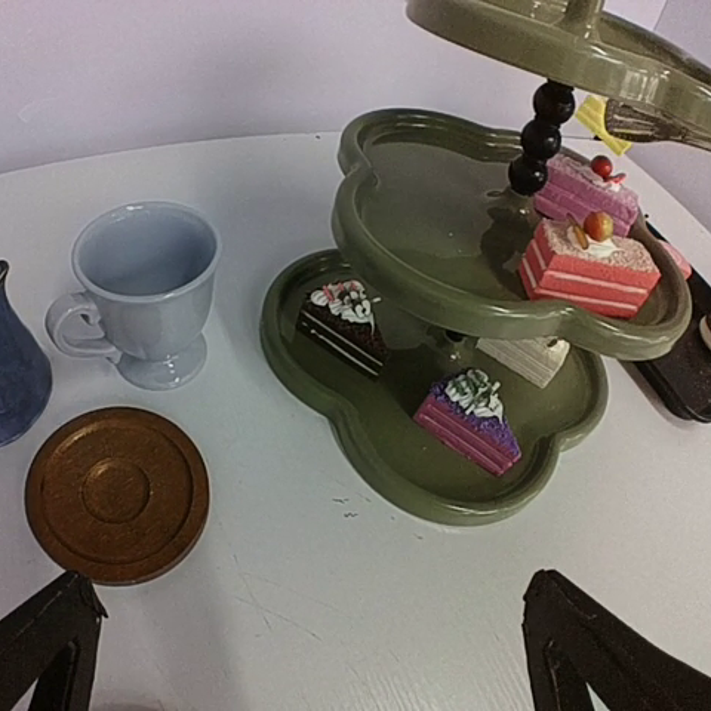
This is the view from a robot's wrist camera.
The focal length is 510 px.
the white cup at 145,258 in-plane fingertip correction (centimetres; use signs: + is right and down): [-11, -1]
alignment offset from the gripper axis to the pink cake at 606,277 (centimetres; count right and down as positive): [14, -3]
the white cup at 145,258 depth from viewpoint (centimetres): 31
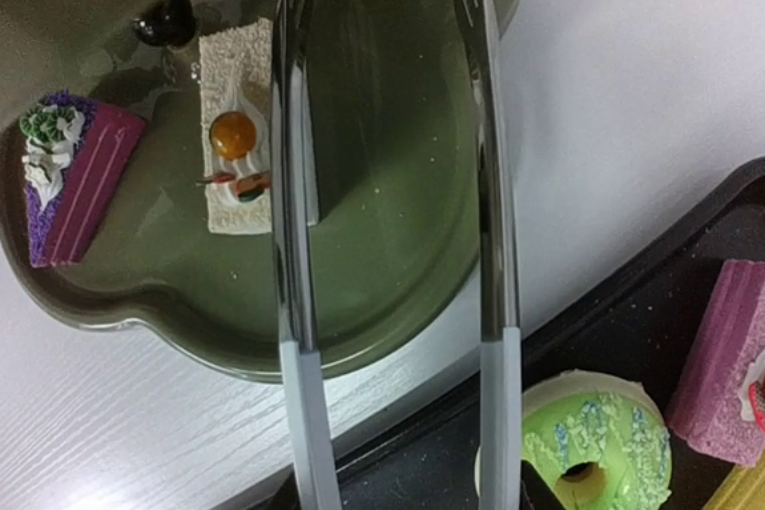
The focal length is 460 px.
the black tray at 409,496 in-plane fingertip correction (centimetres; positive means right and down): [0, 7]
the black tray at 409,496 depth from viewpoint (centimetres): 16
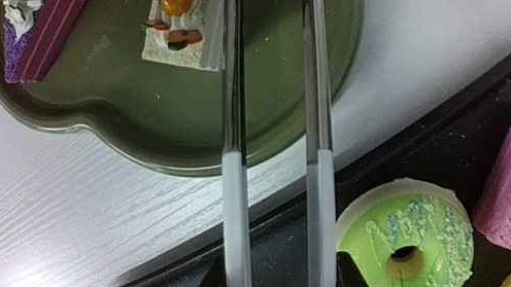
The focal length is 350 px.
the green doughnut at 404,231 depth from viewpoint (centimetres): 13
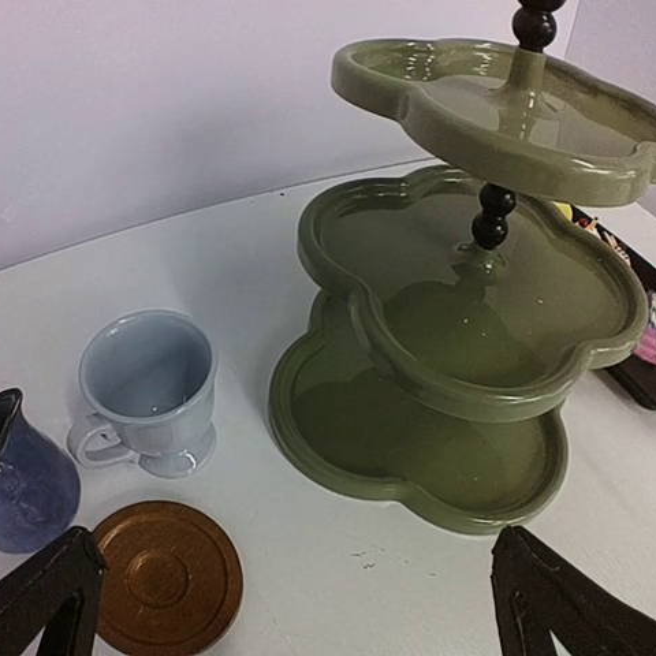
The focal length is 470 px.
the dark-blue cup at 10,481 depth from viewpoint (centimetres): 23
